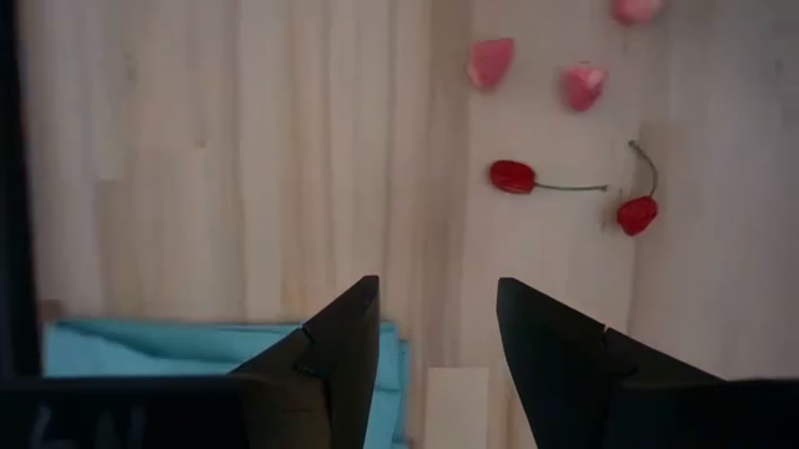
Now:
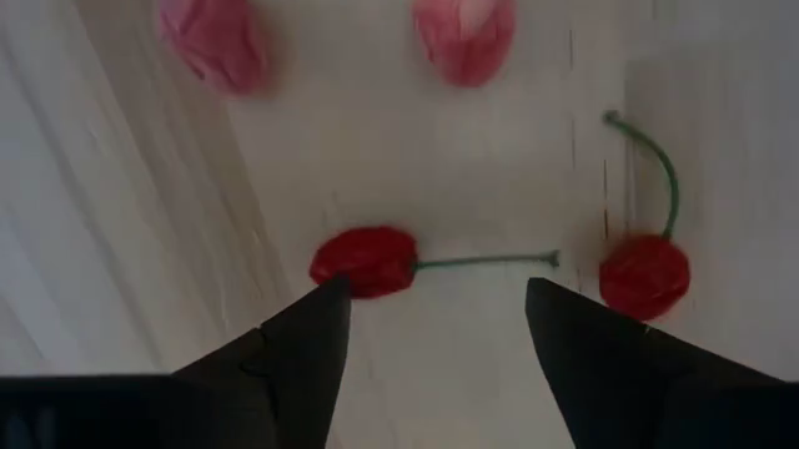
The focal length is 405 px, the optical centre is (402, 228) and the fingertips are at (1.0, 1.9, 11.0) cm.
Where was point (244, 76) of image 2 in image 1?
[487, 86]
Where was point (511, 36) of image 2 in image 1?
[600, 94]
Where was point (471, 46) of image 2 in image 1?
[588, 93]
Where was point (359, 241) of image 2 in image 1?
[512, 165]
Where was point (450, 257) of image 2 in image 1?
[549, 184]
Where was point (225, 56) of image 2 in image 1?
[487, 75]
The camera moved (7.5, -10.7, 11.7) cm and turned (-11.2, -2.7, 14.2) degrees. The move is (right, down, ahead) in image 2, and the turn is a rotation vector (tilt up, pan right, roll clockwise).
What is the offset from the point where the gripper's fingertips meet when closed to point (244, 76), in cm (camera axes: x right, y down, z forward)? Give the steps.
Same point in image 1: (487, 86)
Lens distortion: small
Corrected for the turn = (487, 86) rotated by (11.2, 2.7, -14.2) degrees = (464, -34)
Parallax in x = 464 - 244 = 220 px
Pixels from centre = 464 - 402 = 62 px
Depth = (focal length * move right - pixels from centre * move ahead) / parallax = (405 * 7.5 - 62 * 11.7) / 220 = (3037.5 - 725.4) / 220 = 2312.1 / 220 = 10.5 cm
Right of the camera = (x - centre x) * depth / focal length = (244 - 402) * 10.5 / 405 = -4.1 cm
Down from the camera = (y - centre y) * depth / focal length = (76 - 228) * 10.5 / 405 = -3.9 cm
From the fingertips = (right, down, depth) - fingertips = (-4.1, -3.9, 10.5) - (1.0, 1.9, 11.0) = (-5.1, -5.8, -0.5) cm
Would the fingertips close on that exact spot? no
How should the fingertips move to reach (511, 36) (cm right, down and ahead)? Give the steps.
Same point in image 1: (600, 94)
Lens distortion: small
Corrected for the turn = (600, 94) rotated by (11.2, 2.7, -14.2) degrees = (592, -60)
Parallax in y = -60 - 36 = -96 px
Pixels from centre = -60 - 228 = -288 px
Depth = (focal length * move down - pixels from centre * move ahead) / parallax = (405 * (-10.7) - (-288) * 11.7) / (-96) = (-4333.5 - (-3369.6)) / (-96) = -963.9 / (-96) = 10.0 cm
Right of the camera = (x - centre x) * depth / focal length = (511 - 402) * 10.0 / 405 = 2.7 cm
Down from the camera = (y - centre y) * depth / focal length = (36 - 228) * 10.0 / 405 = -4.7 cm
From the fingertips = (right, down, depth) - fingertips = (2.7, -4.7, 10.0) - (1.0, 1.9, 11.0) = (1.7, -6.6, -1.0) cm
Would the fingertips close on that exact spot? no
